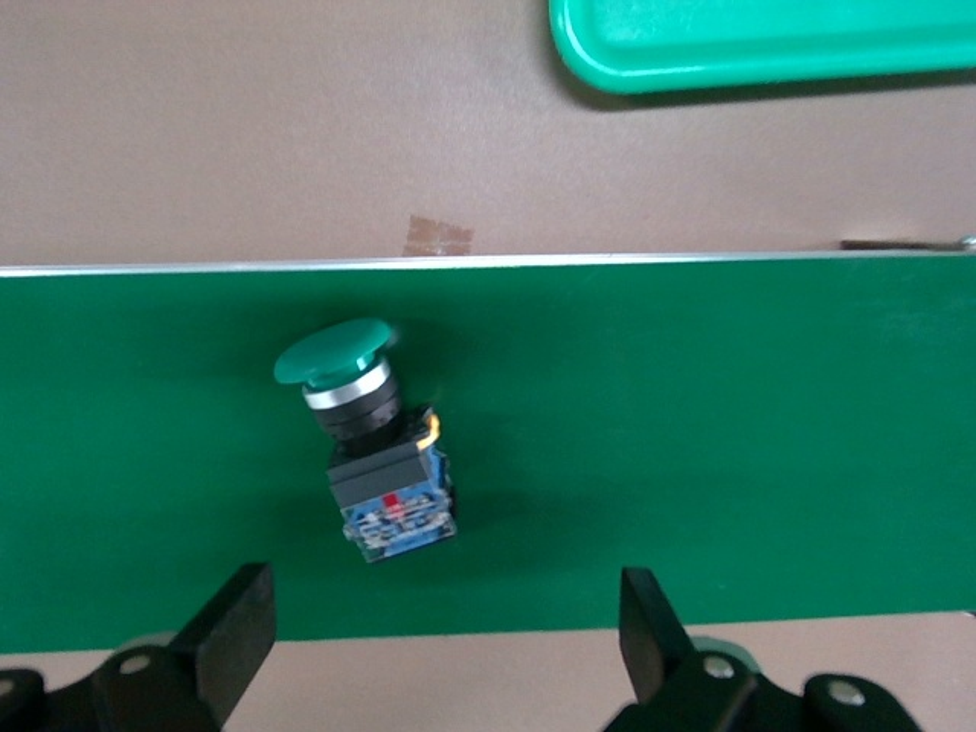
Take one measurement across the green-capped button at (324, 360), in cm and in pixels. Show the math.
Physical size ≈ 3.9 cm
Opposite edges: (276, 380), (389, 334)
Size in the image = sqrt((389 - 276)^2 + (380 - 334)^2) = 122 px
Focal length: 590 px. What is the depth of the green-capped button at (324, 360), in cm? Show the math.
Distance = focal length * physical size / size in the image = 590 * 3.9 / 122 = 18.9 cm
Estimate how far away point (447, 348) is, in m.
0.210
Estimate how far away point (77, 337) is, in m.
0.203
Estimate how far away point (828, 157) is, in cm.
26.5
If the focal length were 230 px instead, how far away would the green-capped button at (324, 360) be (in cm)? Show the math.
Distance = focal length * physical size / size in the image = 230 * 3.9 / 122 = 7.4 cm
